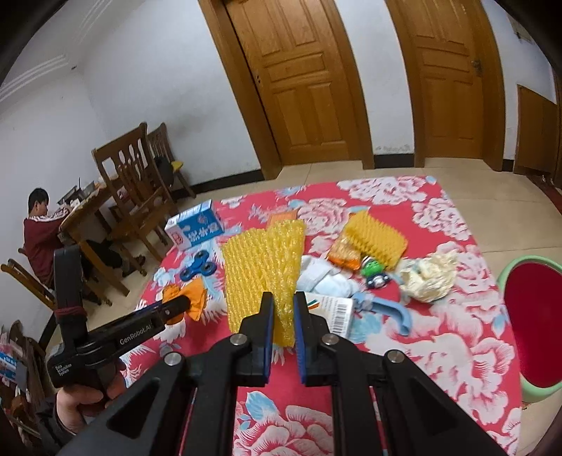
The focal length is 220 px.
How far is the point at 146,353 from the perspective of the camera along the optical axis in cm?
24.7

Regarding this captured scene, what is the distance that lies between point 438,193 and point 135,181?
1.328m

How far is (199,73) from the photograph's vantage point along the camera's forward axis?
1.298m

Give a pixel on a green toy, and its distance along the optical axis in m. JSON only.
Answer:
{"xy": [374, 272], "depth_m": 0.233}

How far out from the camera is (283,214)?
323 millimetres

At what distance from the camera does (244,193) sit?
6.227ft

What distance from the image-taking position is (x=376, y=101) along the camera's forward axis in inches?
47.37

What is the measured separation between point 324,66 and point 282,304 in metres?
1.890

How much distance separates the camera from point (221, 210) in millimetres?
502

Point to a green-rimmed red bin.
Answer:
(534, 330)

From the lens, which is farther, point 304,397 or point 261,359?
point 304,397

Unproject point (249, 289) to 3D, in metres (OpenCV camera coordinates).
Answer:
(-0.022, 0.030, 0.140)

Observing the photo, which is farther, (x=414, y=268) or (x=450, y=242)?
(x=450, y=242)

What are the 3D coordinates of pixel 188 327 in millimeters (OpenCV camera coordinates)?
(-132, 118, 268)

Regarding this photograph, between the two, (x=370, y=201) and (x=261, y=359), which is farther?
(x=370, y=201)

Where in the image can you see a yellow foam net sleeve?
[261, 274]

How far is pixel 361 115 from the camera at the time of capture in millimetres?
1320

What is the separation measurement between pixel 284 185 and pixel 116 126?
2.241 m

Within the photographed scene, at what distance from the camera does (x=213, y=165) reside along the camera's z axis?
1973 millimetres

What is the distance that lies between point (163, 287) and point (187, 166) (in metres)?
2.067
